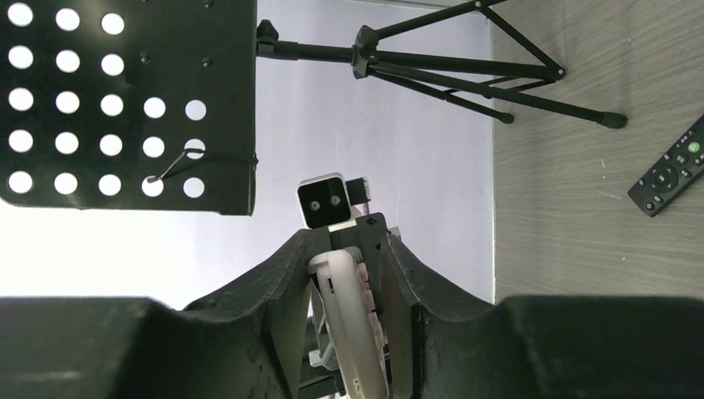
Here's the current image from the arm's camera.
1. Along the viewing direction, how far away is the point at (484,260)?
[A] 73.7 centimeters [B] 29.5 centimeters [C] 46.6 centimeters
A
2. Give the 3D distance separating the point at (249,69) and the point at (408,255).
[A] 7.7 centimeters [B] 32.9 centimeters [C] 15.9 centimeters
B
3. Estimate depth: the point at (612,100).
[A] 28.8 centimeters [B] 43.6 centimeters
B
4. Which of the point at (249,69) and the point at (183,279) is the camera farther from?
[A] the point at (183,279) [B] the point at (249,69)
A
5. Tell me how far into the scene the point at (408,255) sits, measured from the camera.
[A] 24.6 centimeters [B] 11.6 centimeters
B
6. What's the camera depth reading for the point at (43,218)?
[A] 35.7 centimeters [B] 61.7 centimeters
B
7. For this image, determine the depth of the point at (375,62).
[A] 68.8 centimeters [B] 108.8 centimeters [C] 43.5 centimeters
C
